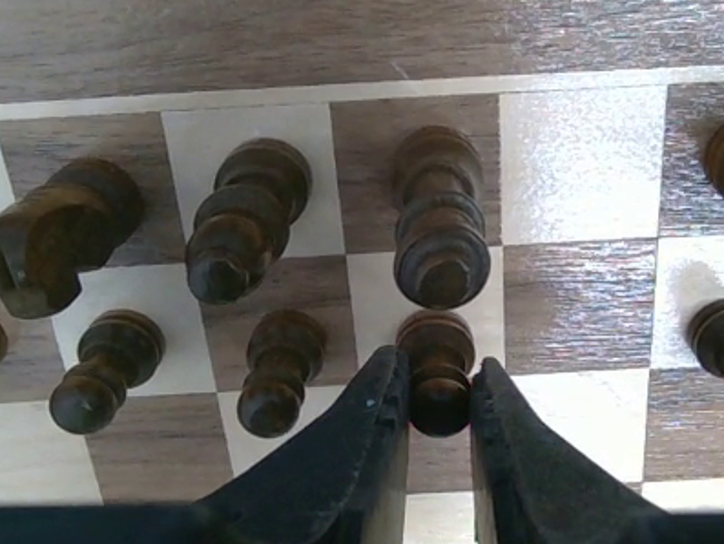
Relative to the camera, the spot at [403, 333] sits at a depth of 15.9 cm.
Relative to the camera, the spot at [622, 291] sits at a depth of 15.4 cm.
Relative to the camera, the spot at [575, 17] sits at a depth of 13.4 cm.
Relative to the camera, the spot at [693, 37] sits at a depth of 13.3 cm.
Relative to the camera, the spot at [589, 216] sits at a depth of 14.8 cm.
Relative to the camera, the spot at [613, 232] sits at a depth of 14.9 cm.
